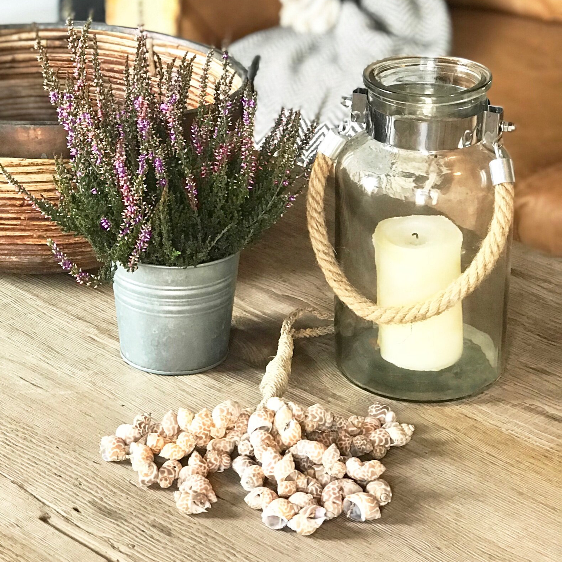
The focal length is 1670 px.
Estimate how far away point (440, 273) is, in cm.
131.9
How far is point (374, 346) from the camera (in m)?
1.367
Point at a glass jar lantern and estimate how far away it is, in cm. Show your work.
Location: (422, 228)
Opposite edges: (422, 57), (422, 400)
Size in the image = 400 - 57 = 343 px
True size ≈ 27.5 cm
Depth = focal length * true size / size in the image = 1670 * 27.5 / 343 = 133.9 cm
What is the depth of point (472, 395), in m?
1.339
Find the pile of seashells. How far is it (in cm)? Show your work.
Location: (269, 459)
Opposite edges: (101, 446), (384, 467)
Size in the image = sqrt((384 - 101)^2 + (467 - 446)^2) = 284 px
True size ≈ 21.1 cm
Depth = focal length * true size / size in the image = 1670 * 21.1 / 284 = 124.1 cm
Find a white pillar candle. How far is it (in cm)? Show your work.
Location: (414, 281)
Opposite edges: (414, 215), (423, 368)
Size in the image = sqrt((423 - 414)^2 + (368 - 215)^2) = 153 px
True size ≈ 12.3 cm
Depth = focal length * true size / size in the image = 1670 * 12.3 / 153 = 134.3 cm
